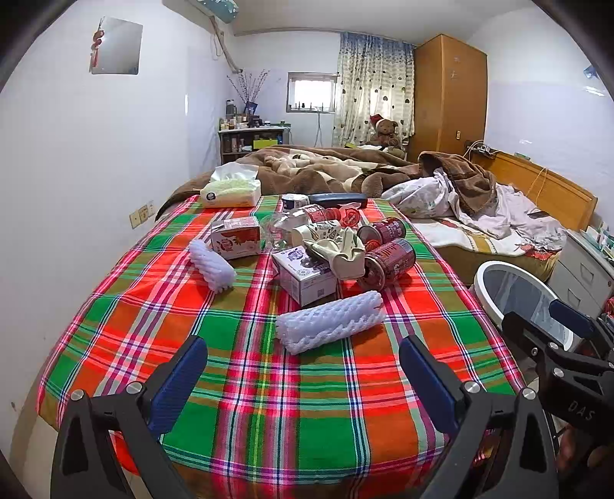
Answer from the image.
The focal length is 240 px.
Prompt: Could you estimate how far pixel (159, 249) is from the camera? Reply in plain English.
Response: 0.359m or so.

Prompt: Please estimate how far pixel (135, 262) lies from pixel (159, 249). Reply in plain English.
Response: Just about 0.052m.

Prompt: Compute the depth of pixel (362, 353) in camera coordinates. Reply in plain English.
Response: About 0.213m from the camera.

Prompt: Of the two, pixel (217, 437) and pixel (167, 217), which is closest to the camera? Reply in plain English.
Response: Pixel (217, 437), by the look of it.

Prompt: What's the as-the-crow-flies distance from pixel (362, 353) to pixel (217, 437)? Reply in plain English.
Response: 0.151m

